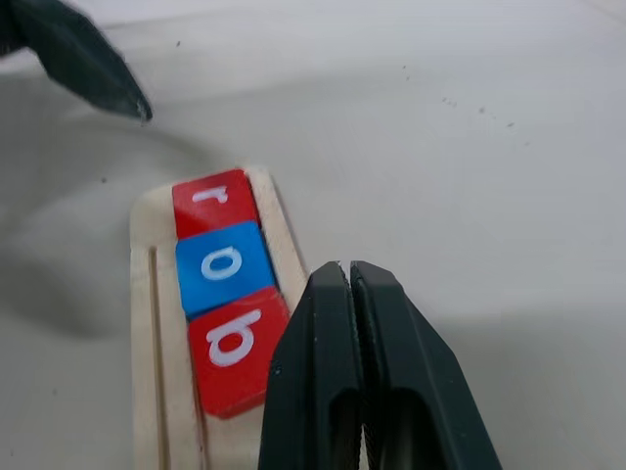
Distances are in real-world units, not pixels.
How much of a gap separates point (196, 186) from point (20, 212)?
0.09 metres

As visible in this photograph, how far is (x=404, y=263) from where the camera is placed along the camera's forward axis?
0.13 metres

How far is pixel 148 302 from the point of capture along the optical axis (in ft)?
0.44

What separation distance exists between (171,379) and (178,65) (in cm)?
19.2

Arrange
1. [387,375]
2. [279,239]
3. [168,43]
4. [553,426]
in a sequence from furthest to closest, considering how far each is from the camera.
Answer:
[168,43]
[279,239]
[553,426]
[387,375]

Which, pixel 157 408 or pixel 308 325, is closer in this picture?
pixel 308 325

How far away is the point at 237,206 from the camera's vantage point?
14.9 cm

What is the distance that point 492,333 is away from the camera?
11.4 cm

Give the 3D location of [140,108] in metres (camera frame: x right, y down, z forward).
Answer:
(-0.054, -0.040, 0.121)

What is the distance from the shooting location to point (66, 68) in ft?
0.43

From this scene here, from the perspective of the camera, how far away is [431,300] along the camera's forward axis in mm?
123

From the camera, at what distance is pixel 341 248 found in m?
0.14

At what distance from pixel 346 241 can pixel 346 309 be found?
0.07m

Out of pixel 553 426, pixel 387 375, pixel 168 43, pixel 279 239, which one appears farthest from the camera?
pixel 168 43

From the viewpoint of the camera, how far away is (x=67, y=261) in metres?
0.15

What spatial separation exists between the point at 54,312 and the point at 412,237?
0.13 m

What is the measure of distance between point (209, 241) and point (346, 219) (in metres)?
0.05

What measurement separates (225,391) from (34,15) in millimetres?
133

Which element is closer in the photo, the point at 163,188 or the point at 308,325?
the point at 308,325

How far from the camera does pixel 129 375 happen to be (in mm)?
120

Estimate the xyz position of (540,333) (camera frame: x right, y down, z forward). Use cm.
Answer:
(6.8, 2.9, 11.2)

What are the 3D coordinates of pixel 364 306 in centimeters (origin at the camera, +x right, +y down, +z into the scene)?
(1.1, 1.4, 7.6)
